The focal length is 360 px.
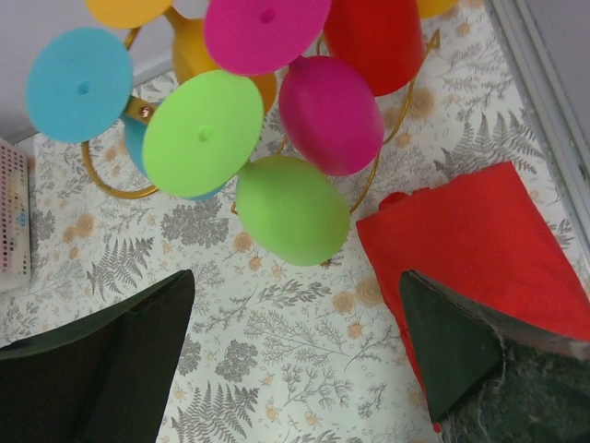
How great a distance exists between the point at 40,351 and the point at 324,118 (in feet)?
0.753

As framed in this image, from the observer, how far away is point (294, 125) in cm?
27.1

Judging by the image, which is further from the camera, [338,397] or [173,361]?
[338,397]

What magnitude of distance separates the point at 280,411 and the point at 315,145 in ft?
1.270

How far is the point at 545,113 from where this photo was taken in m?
0.440

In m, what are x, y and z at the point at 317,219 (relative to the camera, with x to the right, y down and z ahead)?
(0.014, -0.005, 0.269)

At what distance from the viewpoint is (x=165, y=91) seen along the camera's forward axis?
65.4cm

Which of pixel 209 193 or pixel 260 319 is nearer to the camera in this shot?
pixel 209 193

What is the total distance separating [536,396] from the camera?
6.3cm

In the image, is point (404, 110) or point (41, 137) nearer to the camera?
point (404, 110)

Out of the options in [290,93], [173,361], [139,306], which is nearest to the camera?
[139,306]

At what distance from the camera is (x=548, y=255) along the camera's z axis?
394mm

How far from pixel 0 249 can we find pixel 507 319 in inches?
30.97

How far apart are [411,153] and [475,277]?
18.2 centimetres

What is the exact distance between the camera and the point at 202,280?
0.568m

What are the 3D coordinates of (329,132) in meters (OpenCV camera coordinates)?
(0.023, -0.069, 0.268)

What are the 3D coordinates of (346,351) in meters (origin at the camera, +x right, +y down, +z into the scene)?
(0.064, 0.167, 0.480)

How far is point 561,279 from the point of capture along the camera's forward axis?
1.263 feet

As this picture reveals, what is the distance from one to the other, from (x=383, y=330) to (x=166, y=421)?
1.193ft

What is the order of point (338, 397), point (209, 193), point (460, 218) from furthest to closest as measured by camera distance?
point (338, 397) > point (460, 218) > point (209, 193)

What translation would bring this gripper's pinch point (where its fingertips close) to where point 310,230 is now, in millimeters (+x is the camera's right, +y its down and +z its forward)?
(9, -15, 119)

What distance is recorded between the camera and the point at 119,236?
2.090ft

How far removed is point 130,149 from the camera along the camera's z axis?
302 mm

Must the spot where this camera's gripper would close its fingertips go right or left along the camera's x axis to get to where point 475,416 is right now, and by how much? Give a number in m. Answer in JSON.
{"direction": "right", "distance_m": 0.043}

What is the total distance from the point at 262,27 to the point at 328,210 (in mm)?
136

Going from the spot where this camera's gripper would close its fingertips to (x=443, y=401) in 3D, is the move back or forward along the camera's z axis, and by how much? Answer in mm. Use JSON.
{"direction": "back", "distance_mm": 46}

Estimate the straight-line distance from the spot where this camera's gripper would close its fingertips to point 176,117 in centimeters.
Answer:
11.5
